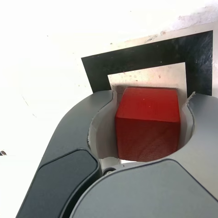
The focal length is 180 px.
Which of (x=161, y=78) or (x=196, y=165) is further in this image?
(x=161, y=78)

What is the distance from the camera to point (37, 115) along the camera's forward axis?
195 mm

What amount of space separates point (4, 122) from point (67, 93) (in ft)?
0.336

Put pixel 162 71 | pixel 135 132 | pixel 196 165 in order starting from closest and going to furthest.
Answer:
pixel 196 165, pixel 135 132, pixel 162 71

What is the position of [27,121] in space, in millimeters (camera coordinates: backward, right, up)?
(-205, -93, -15)

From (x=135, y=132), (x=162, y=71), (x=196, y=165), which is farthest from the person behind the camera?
(x=162, y=71)

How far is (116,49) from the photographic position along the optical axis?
13.5 cm

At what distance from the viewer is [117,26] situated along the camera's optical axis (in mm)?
126

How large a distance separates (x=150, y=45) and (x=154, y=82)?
29mm

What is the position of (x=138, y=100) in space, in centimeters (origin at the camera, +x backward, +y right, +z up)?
(-12.6, 2.1, 0.6)

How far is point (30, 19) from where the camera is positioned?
0.139 m

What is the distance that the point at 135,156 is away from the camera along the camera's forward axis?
0.408 ft

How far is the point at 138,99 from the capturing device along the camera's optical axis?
0.415 ft

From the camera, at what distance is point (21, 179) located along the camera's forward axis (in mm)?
282

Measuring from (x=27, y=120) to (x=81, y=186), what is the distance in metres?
0.163

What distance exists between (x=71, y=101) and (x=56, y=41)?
0.056 m

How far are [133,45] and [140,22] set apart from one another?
1.6 centimetres

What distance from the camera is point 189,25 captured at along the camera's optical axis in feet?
0.373

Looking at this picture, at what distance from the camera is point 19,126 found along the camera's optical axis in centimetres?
21.2

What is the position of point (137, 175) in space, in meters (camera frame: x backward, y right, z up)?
(-0.059, 0.010, -0.022)

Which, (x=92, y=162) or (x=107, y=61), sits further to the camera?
(x=107, y=61)

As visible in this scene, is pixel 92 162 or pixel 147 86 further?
pixel 147 86

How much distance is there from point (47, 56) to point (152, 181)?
136 mm
